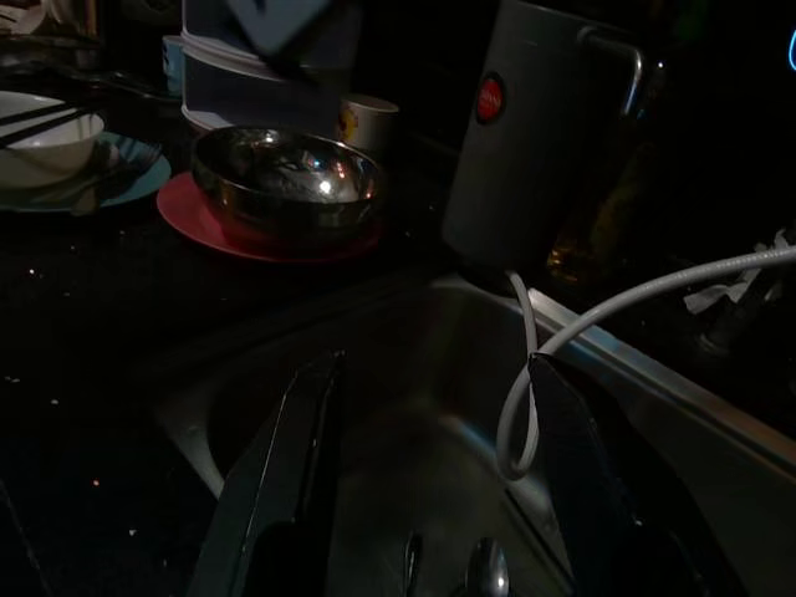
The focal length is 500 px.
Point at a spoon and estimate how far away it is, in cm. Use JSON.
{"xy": [488, 569], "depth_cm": 46.0}
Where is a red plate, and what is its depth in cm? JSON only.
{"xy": [180, 202], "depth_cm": 48.0}
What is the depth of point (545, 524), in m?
0.522
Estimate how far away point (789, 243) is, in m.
0.417
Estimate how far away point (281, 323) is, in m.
0.416
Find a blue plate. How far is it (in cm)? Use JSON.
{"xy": [156, 177], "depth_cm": 51.3}
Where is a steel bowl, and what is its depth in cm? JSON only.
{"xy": [300, 168], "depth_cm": 48.9}
